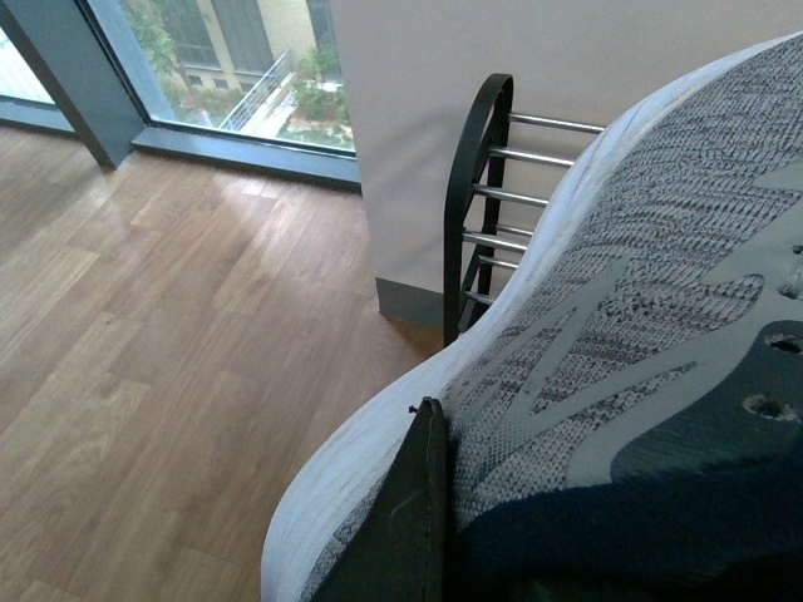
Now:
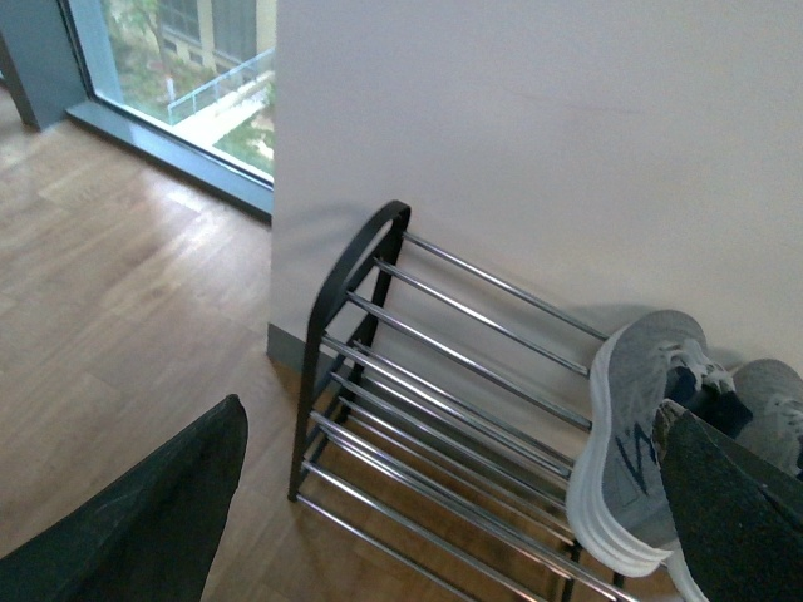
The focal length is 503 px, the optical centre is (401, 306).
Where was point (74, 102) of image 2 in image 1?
[136, 132]
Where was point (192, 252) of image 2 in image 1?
[281, 237]
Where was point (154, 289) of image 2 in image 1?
[257, 279]
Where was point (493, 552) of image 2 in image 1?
hidden
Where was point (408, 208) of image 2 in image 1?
[510, 79]
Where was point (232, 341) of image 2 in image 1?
[344, 309]
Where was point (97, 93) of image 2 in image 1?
[153, 118]
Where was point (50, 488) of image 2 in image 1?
[222, 478]
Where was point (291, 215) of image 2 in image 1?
[376, 149]
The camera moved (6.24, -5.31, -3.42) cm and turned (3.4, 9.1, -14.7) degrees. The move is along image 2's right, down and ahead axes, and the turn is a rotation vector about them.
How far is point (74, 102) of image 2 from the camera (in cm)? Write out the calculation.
Match in image 1: (136, 132)
Lens distortion: small
With the camera's turn undone = (136, 132) rotated by (-3.4, -9.1, 14.7) degrees = (88, 74)
Shift in y = 74 − 102 = -28 px
Pixels from centre = 74 − 306 = -232 px
Depth = (focal length × move down − pixels from centre × move ahead) / shift = (503 × (-5.31) − (-232) × (-3.42)) / (-28) = (-2670.93 − 793.44) / (-28) = -3464.37 / (-28) = 123.7 cm
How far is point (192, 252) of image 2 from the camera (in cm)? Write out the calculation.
Match in image 1: (281, 237)
Lens distortion: small
With the camera's turn undone = (281, 237) rotated by (-3.4, -9.1, 14.7) degrees = (214, 225)
Shift in y = 225 − 252 = -27 px
Pixels from centre = 225 − 306 = -81 px
Depth = (focal length × move down − pixels from centre × move ahead) / shift = (503 × (-5.31) − (-81) × (-3.42)) / (-27) = (-2670.93 − 277.02) / (-27) = -2947.95 / (-27) = 109.2 cm
